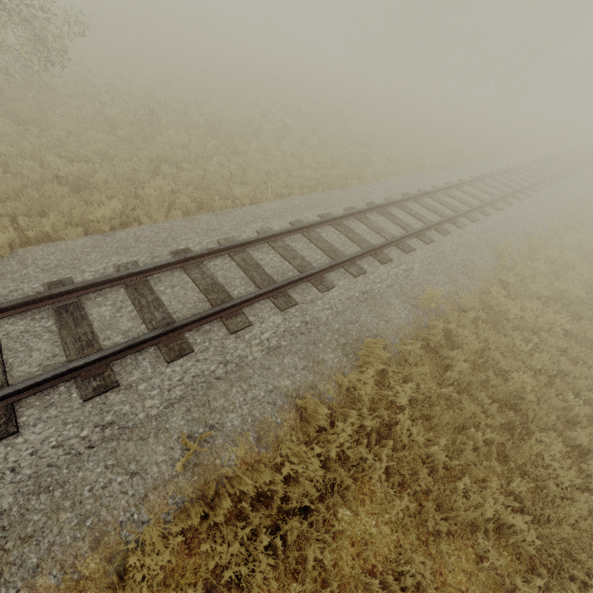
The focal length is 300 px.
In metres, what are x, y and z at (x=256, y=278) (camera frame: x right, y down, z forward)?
(-0.83, -0.37, 6.12)

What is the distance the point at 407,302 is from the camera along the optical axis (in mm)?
6848

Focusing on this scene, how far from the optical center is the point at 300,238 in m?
7.62

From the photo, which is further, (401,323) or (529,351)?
(529,351)

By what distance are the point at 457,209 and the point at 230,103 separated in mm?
13050

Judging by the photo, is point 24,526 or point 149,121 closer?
point 24,526

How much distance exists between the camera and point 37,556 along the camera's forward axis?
2.93 m

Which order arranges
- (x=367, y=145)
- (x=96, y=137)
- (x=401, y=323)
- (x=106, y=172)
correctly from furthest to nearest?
(x=367, y=145), (x=96, y=137), (x=106, y=172), (x=401, y=323)

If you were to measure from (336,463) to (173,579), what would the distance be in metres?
2.26

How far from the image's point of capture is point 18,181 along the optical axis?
23.9 feet

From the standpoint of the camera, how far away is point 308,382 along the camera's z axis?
4.90 metres

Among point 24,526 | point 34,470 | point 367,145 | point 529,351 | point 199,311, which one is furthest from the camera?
point 367,145

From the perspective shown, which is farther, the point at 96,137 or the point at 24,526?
the point at 96,137

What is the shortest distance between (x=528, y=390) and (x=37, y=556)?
7.58m

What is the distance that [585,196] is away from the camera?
655 inches

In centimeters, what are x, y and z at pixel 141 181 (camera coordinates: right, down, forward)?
(-470, -350, 898)

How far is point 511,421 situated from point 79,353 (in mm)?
7412

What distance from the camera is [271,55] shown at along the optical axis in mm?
33594

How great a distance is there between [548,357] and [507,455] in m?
3.17
